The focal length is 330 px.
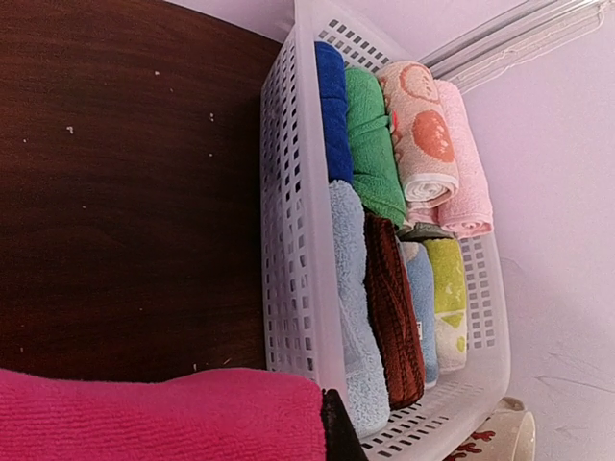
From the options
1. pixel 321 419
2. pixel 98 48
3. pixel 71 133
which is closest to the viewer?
pixel 321 419

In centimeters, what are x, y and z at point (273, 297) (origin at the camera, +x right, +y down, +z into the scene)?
(-2.5, 4.4, 20.3)

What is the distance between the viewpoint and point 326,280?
134 millimetres

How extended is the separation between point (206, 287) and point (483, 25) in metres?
0.422

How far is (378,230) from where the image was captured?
8.64 inches

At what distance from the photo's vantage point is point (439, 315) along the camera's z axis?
286 millimetres

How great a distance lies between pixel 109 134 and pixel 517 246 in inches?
15.97

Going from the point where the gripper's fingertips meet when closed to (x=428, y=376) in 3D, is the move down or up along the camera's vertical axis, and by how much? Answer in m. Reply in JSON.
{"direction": "down", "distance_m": 0.068}

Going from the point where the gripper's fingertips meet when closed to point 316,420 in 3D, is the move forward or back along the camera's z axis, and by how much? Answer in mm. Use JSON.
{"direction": "back", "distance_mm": 21}

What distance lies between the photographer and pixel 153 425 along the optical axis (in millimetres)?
59

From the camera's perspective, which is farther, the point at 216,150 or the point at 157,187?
the point at 216,150

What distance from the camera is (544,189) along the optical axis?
30.2 centimetres

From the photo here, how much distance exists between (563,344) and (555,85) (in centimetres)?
29.6

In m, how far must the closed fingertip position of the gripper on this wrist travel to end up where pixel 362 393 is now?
0.081

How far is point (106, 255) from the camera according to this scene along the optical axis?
6.49 inches

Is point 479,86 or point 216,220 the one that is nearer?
point 216,220

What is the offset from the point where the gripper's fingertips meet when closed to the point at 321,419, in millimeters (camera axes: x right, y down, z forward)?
(1, -7, -21)

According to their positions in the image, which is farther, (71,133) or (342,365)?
(71,133)

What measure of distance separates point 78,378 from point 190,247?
0.364ft

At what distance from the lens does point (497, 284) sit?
0.978 feet

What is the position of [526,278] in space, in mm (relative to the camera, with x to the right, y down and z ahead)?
(244, 56, 314)

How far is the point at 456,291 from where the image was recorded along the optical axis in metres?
0.290

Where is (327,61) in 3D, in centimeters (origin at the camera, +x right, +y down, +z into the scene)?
(1.3, -13.9, 24.7)

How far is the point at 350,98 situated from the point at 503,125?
21.2cm

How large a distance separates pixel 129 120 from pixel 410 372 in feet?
0.848

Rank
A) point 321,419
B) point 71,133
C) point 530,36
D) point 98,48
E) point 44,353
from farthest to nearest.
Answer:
point 530,36 > point 98,48 > point 71,133 > point 44,353 > point 321,419

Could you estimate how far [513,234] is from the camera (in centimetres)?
32.9
